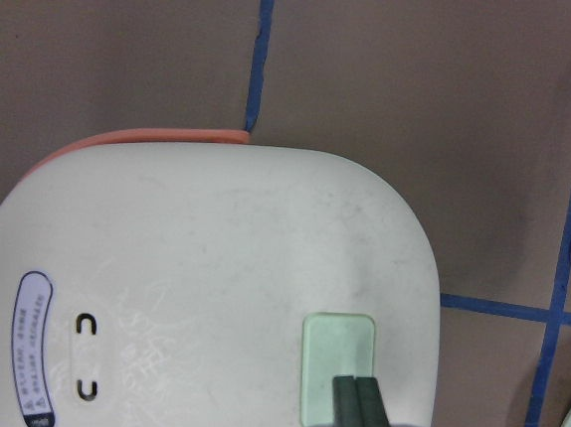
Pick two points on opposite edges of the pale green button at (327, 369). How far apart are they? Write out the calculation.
Real size: about 2.5 cm
Endpoints: (302, 369), (372, 371)
Size in pixels = sqrt((372 - 302)^2 + (371 - 369)^2) = 70 px
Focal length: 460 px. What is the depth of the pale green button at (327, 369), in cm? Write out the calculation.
Depth = focal length * real size / size in pixels = 460 * 2.5 / 70 = 16.4 cm
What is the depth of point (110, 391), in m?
0.170
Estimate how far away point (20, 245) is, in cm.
17.0
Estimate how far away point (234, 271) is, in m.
0.163
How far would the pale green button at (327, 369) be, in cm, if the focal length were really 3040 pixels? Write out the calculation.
Depth = focal length * real size / size in pixels = 3040 * 2.5 / 70 = 108.6 cm
